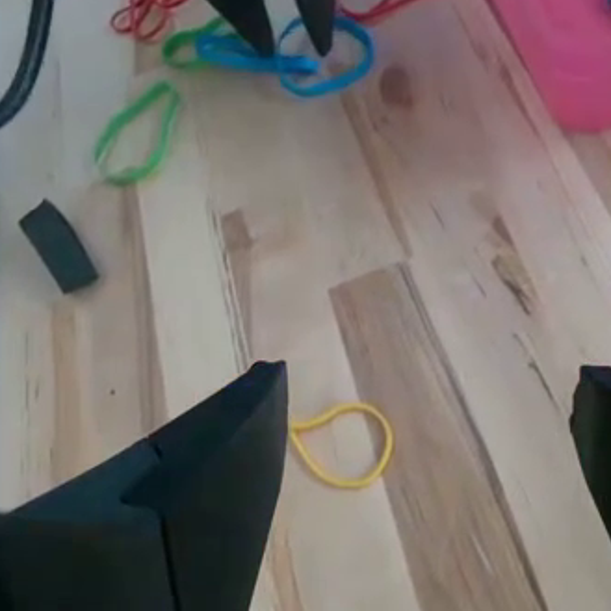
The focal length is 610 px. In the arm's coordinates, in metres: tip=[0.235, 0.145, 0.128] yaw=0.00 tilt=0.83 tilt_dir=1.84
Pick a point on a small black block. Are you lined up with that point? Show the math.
Small black block: at (56, 246)
Spot straight below the gripper: (509, 475)
Offset right in the image ≈ -0.220 m
Offset up in the image ≈ 0.116 m
Image right, in the arm's axes = (cos(yaw), sin(yaw)) = (cos(0.00), sin(0.00)) = (1.000, 0.000)
Image up, in the arm's axes = (-sin(yaw), cos(yaw)) = (0.000, 1.000)
Move = offset right * image right + offset up * image up = -0.220 * (1.000, 0.000) + 0.116 * (0.000, 1.000) = (-0.220, 0.116) m
Goal = tip + move = (0.235, 0.145) + (-0.220, 0.116) = (0.015, 0.261) m
Distance to move = sqrt((-0.220)^2 + 0.116^2) = 0.249 m
Lined up (within 0.02 m)? 0.249 >= 0.02, so no
